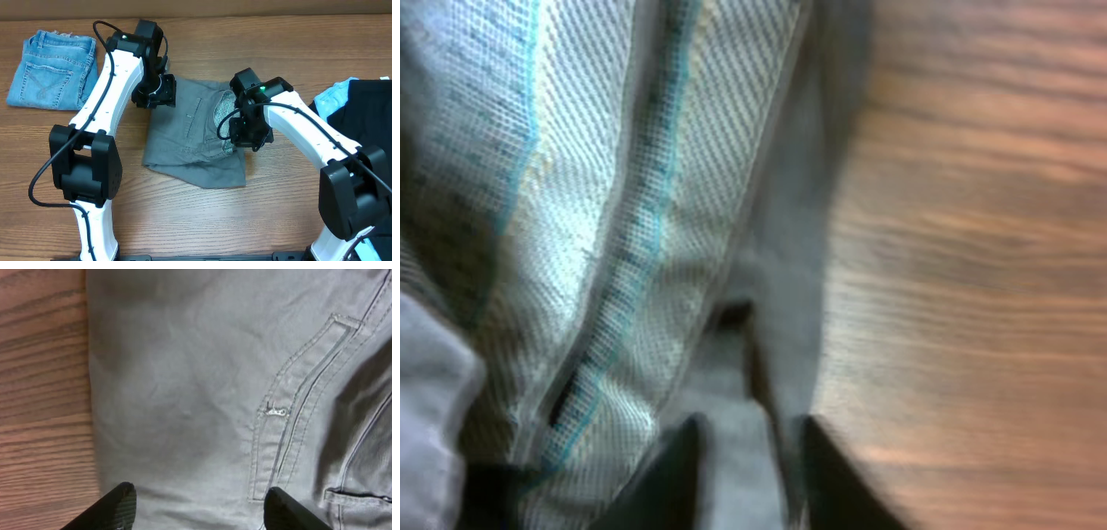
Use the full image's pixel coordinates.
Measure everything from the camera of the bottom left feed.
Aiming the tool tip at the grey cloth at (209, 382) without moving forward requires 0.6 cm to the right and 0.6 cm up.
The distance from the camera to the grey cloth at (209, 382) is 18.7 cm.
